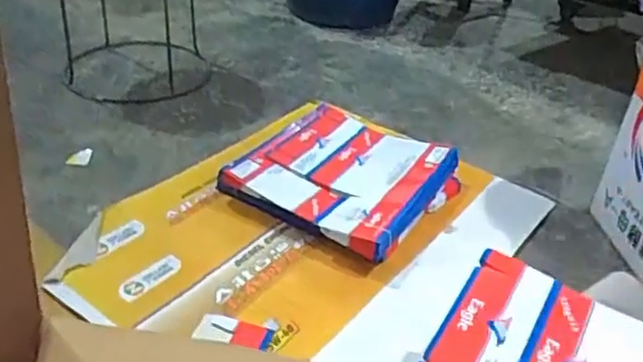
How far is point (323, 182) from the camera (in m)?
1.155
